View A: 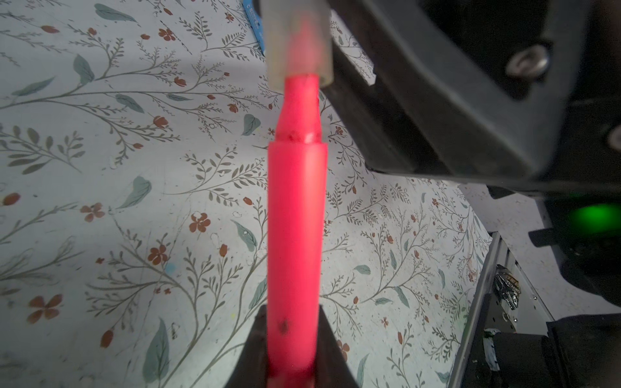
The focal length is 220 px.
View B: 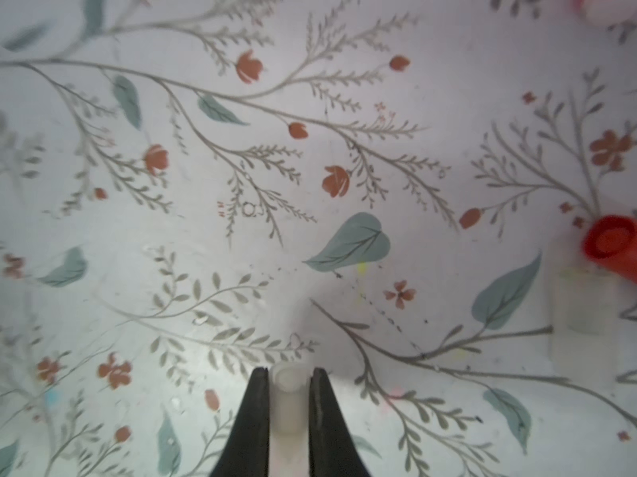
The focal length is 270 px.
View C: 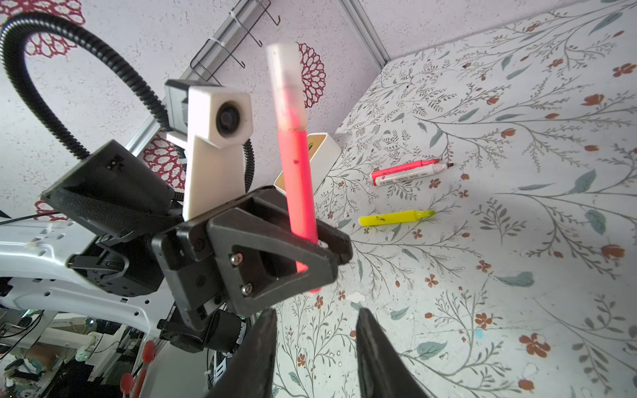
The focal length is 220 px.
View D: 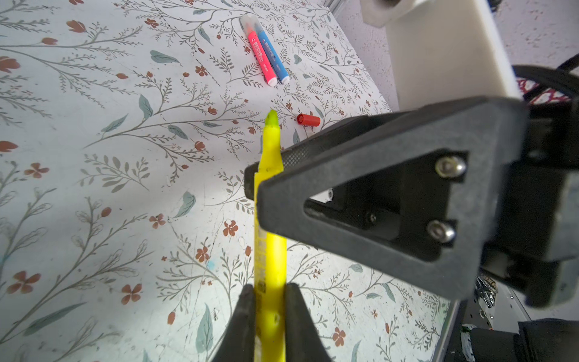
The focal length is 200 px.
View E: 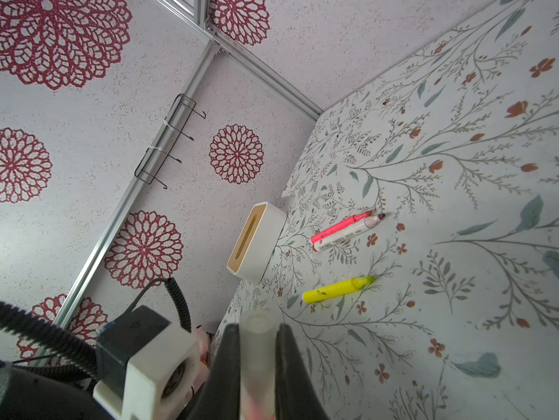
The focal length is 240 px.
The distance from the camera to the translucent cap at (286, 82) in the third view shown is 99 millimeters.
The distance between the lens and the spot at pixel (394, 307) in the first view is 257 millimeters.
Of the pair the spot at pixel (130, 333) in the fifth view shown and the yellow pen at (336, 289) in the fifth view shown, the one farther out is the yellow pen at (336, 289) in the fifth view shown.
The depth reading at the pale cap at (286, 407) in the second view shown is 75 millimeters.
